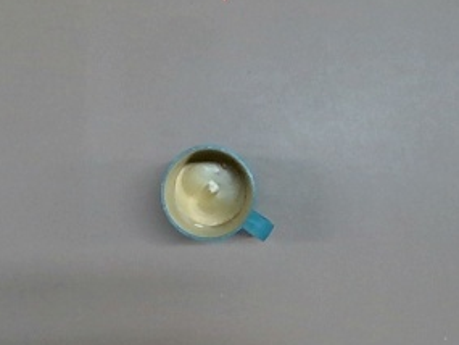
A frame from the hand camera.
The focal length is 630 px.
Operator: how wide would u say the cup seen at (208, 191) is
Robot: It measures about 0.091 meters.
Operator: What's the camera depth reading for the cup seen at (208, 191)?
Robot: It's roughly 0.633 meters from the lens.
